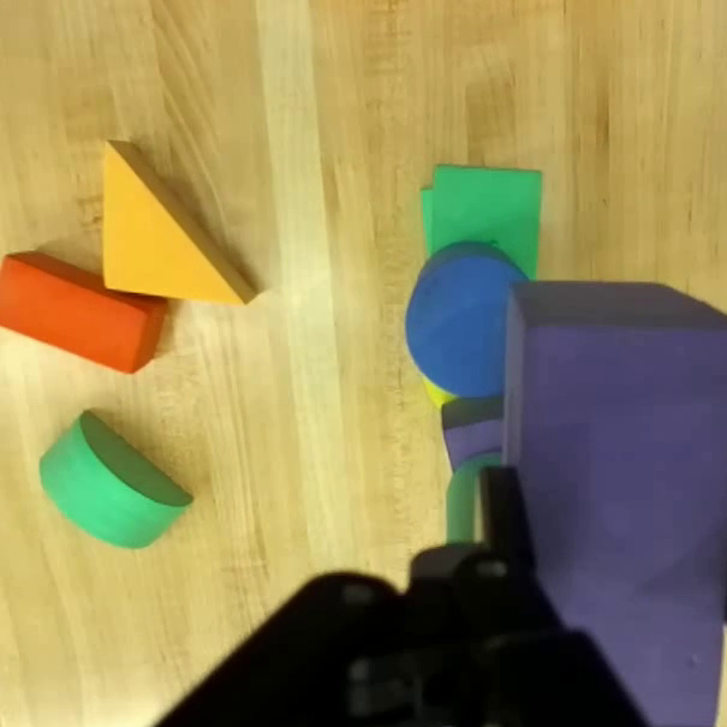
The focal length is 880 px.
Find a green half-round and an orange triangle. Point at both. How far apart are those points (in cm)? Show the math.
Green half-round: at (107, 487), depth ≈ 47.7 cm
Orange triangle: at (162, 240), depth ≈ 44.8 cm
Difference across the image ≈ 13.3 cm
Depth difference = 47.7 − 44.8 = 2.9 cm
Distance = √(difference across the image² + depth difference²) = √(13.3² + 2.9²) = 13.6 cm
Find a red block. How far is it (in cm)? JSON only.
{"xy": [75, 313], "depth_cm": 45.2}
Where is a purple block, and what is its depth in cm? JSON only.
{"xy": [623, 419], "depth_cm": 15.2}
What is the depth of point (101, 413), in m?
0.51
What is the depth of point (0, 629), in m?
0.54
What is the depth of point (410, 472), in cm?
52.8
